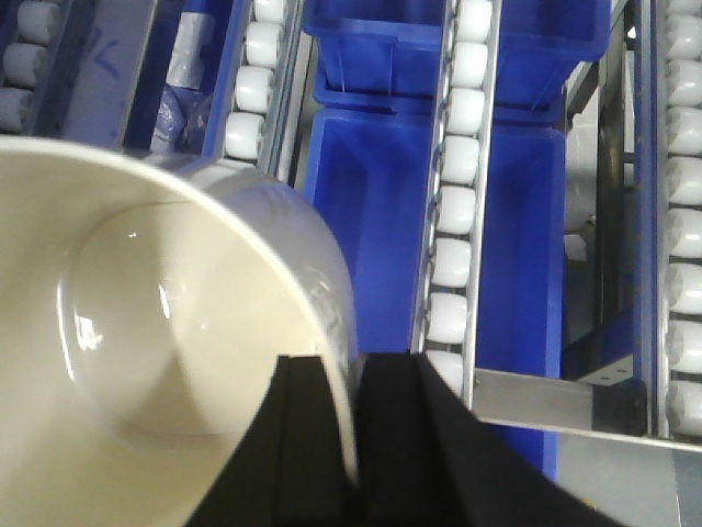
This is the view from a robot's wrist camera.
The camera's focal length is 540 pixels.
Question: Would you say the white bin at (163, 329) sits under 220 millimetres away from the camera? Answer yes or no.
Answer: Yes

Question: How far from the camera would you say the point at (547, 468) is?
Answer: 665 millimetres

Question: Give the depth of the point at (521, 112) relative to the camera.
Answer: 767 millimetres

